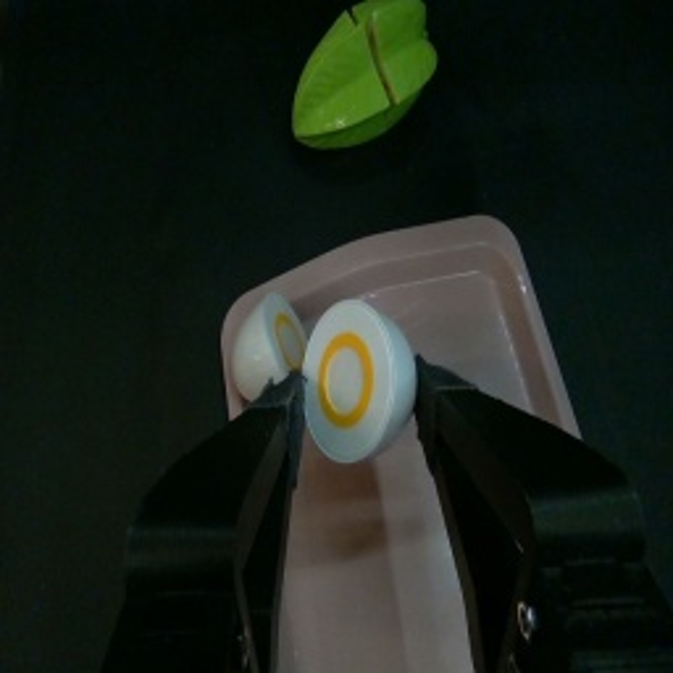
Which sits in front relative to the camera, point x=414, y=579 or point x=385, y=193? Reply in plain English. Looks like point x=414, y=579.
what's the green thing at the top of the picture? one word Starfruit
Work out how far the point at x=500, y=290 is from the camera's viewpoint. Reply in plain English. Roughly 20.0 centimeters.
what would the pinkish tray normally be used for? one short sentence It's used for holding or carrying items.
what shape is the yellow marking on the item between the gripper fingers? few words An oval ring
